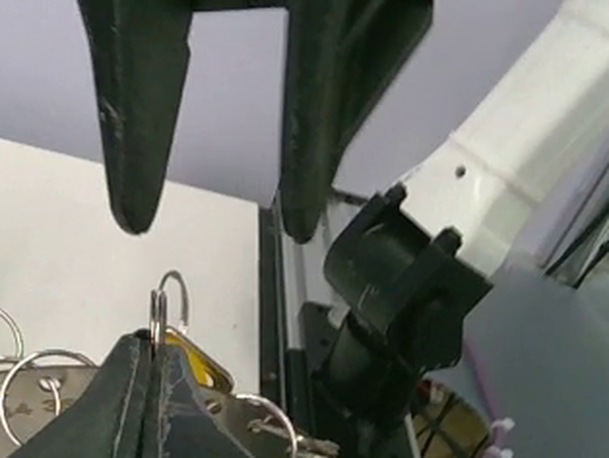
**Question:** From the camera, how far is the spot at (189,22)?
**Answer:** 204 mm.

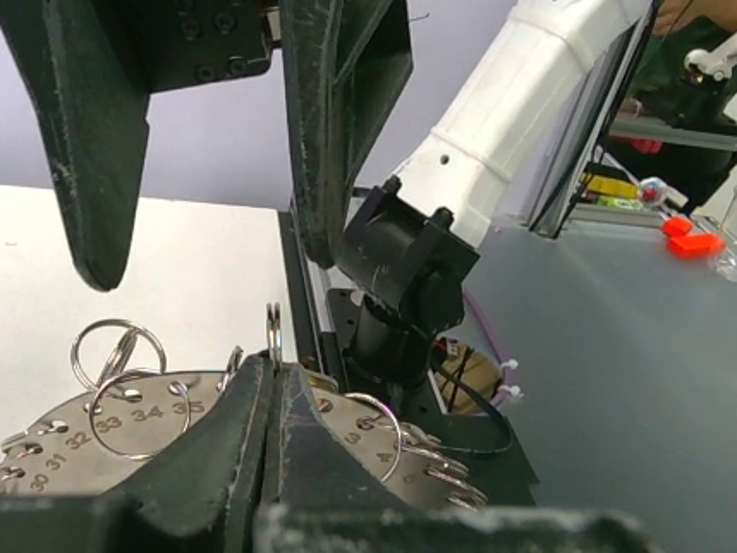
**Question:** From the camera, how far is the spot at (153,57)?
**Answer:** 187 mm.

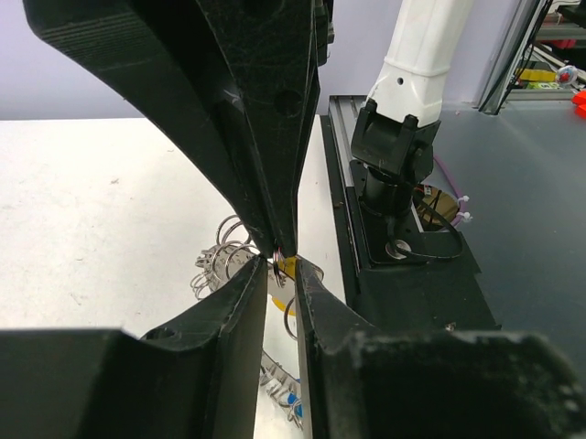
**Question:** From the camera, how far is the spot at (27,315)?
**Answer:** 379 mm.

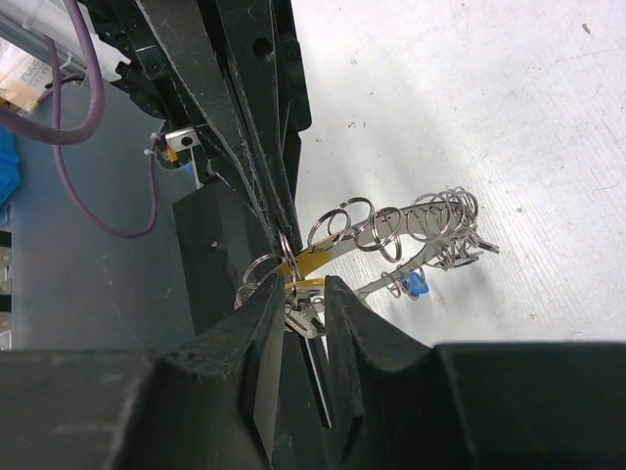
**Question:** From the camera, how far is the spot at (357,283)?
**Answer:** 396 mm.

